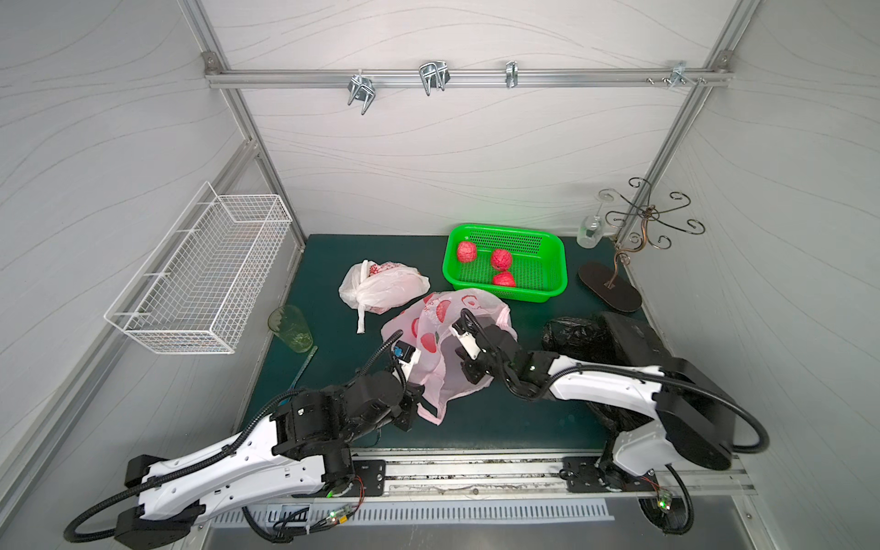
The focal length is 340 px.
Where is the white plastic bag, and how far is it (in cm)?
(379, 289), 94.8 cm
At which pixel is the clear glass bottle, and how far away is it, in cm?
(591, 232), 97.6 cm
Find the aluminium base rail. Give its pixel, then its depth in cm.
(437, 469), 76.7 cm
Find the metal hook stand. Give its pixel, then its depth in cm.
(650, 215), 85.8 cm
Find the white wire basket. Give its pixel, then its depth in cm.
(229, 245), 77.9 cm
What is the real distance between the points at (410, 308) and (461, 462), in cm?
40.4
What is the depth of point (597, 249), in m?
1.00
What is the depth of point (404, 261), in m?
1.05
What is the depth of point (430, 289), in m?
1.04
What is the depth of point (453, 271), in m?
1.14
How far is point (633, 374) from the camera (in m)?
0.50
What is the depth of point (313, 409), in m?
0.48
